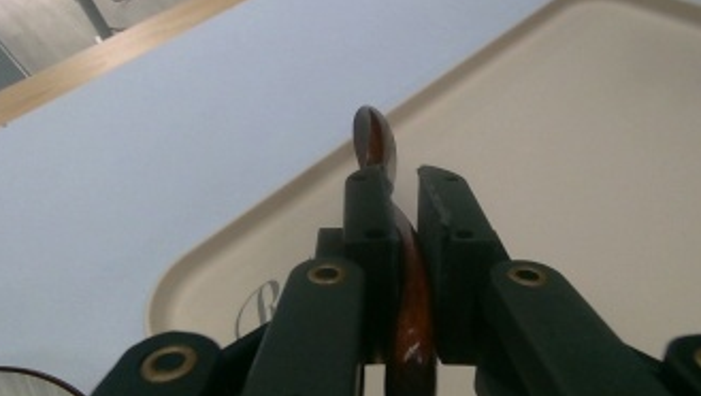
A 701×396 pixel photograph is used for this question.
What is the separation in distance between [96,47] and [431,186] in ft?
1.480

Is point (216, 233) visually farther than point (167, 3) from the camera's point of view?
No

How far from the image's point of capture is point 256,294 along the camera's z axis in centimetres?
22.3

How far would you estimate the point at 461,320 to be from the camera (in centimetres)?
8.4

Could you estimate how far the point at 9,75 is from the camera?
1495 millimetres

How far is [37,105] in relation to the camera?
400mm

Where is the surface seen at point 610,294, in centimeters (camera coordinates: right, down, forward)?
(11.3, 4.2, 19.4)

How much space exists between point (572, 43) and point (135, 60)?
332 millimetres

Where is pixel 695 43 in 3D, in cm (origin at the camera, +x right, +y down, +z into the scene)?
(22.2, -9.9, 29.0)

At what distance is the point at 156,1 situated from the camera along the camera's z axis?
200.9 cm

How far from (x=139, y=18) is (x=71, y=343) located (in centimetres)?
200.7

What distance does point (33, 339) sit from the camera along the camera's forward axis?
229 mm

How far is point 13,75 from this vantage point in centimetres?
150.2

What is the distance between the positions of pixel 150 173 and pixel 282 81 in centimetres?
11.0

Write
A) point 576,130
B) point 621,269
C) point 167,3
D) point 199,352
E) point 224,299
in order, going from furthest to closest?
point 167,3 > point 576,130 > point 224,299 > point 621,269 > point 199,352

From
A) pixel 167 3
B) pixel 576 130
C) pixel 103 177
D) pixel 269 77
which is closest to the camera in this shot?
pixel 576 130

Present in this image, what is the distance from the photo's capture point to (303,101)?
31.8 centimetres

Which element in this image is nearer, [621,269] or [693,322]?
[693,322]

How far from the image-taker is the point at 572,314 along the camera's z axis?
0.066 meters

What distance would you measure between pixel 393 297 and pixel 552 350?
0.032 metres

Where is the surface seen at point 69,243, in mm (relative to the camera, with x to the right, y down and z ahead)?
(-159, 26, 267)

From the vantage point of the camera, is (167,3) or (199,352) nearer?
(199,352)

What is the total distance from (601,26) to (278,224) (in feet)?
0.847
